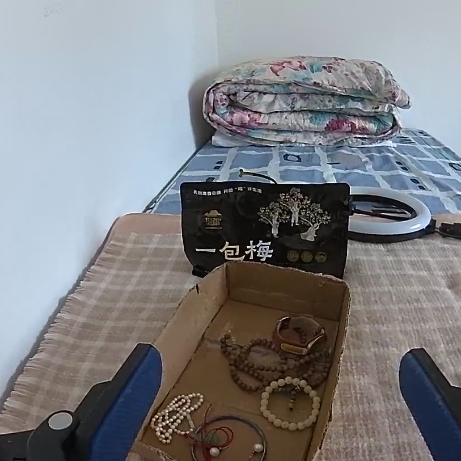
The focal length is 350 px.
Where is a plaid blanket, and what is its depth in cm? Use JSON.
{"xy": [445, 308], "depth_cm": 44.8}
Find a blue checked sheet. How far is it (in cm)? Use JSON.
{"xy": [366, 165], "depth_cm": 104.0}
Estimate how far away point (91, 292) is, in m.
0.478
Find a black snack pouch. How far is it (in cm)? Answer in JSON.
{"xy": [267, 231], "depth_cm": 49.0}
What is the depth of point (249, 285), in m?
0.452
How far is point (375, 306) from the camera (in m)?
0.461
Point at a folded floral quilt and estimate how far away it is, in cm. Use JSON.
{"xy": [304, 101], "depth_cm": 114.8}
